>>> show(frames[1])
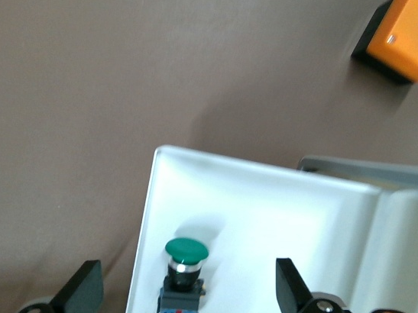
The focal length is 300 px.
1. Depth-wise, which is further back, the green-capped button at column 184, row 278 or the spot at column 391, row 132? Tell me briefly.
The spot at column 391, row 132.
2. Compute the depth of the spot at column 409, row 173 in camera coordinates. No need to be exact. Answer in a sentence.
The depth is 8 inches.
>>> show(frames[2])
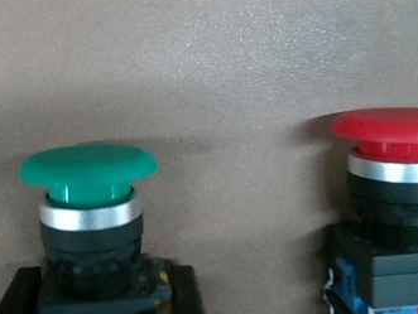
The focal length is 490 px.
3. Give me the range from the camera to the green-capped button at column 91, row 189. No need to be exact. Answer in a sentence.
The green-capped button at column 91, row 189 sits about 5 inches away.
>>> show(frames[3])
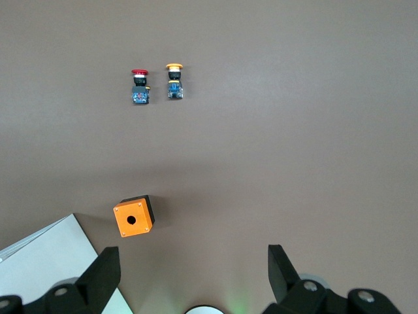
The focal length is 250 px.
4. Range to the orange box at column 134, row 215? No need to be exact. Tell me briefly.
About 24 inches.
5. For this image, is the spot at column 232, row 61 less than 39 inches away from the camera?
Yep
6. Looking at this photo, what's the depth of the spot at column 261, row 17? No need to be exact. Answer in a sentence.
I'd estimate 23 inches.
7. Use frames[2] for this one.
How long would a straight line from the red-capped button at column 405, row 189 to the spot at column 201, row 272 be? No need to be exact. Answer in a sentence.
It comes to 3 inches.
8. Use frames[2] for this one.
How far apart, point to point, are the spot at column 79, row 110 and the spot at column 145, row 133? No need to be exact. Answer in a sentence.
I'd say 1 inch.
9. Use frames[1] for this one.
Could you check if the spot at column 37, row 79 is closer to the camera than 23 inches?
Yep
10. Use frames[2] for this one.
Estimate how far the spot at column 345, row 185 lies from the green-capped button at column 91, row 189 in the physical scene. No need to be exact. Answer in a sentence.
That's roughly 3 inches.
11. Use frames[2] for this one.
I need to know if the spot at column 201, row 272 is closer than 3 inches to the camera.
Nope
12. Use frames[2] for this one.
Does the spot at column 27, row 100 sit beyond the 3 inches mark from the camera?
Yep
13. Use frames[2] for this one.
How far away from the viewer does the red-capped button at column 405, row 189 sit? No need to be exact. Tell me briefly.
Roughly 6 inches from the viewpoint.
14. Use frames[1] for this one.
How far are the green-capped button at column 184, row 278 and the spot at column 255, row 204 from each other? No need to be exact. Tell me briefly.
Somewhere around 4 inches.
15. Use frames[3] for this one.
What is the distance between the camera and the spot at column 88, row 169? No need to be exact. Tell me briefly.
26 inches or so.
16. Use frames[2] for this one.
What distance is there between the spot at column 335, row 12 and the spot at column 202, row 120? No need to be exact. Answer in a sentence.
The distance is about 2 inches.
